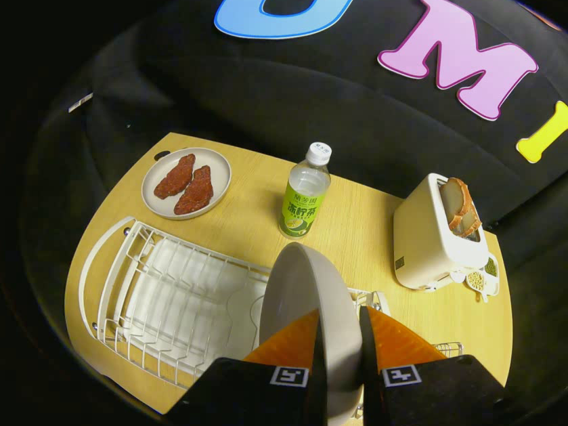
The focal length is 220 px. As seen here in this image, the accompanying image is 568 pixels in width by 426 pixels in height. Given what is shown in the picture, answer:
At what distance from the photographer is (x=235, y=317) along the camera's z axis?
0.979 ft

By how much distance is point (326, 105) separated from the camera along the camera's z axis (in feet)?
1.417

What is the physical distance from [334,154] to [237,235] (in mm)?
334

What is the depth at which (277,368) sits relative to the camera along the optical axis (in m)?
0.067

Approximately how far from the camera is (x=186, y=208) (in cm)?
40.0

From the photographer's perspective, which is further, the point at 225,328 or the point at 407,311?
the point at 407,311

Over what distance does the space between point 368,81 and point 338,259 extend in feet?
1.362

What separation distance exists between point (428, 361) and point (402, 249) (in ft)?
1.143

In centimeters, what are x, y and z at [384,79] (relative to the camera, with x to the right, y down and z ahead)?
(17.6, -31.8, 34.0)

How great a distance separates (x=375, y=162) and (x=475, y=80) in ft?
1.202

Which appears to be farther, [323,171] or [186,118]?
[186,118]

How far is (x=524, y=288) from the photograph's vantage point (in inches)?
17.98

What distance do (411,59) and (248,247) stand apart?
20.39 inches

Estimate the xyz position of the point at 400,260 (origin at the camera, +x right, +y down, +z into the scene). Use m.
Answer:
(0.211, 0.102, 0.360)

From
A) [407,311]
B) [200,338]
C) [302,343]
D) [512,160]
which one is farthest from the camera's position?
[512,160]

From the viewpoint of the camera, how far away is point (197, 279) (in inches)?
12.91

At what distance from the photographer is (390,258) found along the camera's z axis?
39.8 cm

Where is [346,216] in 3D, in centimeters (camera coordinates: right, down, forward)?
(13.2, 0.8, 45.4)

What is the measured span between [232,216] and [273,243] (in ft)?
0.332

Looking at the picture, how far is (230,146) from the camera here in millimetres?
545

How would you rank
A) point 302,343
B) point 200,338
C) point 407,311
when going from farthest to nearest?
1. point 407,311
2. point 200,338
3. point 302,343

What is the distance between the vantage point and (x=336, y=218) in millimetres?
448

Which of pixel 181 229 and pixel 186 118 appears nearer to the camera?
pixel 181 229
